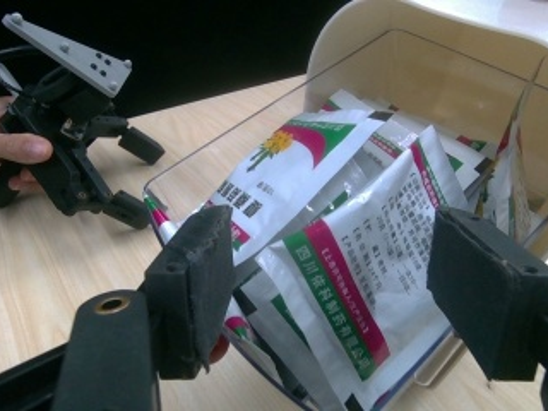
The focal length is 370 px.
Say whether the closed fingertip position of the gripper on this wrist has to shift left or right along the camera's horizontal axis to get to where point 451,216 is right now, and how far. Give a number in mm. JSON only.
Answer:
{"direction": "right", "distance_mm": 27}

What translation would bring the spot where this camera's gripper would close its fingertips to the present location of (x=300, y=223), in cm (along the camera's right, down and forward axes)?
(-0.7, 0.0, 1.6)

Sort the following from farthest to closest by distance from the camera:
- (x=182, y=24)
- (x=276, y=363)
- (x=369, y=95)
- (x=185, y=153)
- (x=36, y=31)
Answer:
(x=182, y=24), (x=185, y=153), (x=36, y=31), (x=369, y=95), (x=276, y=363)

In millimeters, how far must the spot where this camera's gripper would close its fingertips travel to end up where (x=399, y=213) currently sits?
29

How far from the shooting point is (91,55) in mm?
274

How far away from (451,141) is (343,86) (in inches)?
2.48

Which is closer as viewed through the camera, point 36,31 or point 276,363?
point 276,363

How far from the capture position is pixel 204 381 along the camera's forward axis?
0.233 metres

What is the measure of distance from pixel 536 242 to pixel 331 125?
88 millimetres

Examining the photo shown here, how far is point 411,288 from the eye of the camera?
12.6 cm

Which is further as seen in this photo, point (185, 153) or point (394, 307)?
point (185, 153)

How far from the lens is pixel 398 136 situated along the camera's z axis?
13.0 cm

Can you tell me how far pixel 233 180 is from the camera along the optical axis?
166 mm

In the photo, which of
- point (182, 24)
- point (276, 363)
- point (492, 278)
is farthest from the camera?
point (182, 24)

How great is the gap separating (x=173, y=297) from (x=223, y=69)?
2.658 ft

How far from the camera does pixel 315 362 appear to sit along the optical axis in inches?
4.75

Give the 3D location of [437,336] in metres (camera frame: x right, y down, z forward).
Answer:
(0.062, 0.049, 0.136)

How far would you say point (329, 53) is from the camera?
0.181 metres

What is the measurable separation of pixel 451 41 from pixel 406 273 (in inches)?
4.93

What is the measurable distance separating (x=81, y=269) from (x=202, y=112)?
0.844 feet

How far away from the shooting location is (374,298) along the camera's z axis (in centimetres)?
12.0

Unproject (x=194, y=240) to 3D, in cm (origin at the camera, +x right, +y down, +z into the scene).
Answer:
(-1.6, 0.7, 7.9)

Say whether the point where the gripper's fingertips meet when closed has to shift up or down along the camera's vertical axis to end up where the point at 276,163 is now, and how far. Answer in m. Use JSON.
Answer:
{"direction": "up", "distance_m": 0.024}

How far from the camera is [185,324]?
6.9cm

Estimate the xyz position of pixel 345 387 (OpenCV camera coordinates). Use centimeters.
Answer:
(2.3, 6.0, 12.1)

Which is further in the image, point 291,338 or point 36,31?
point 36,31

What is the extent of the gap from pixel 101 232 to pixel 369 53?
25.2 centimetres
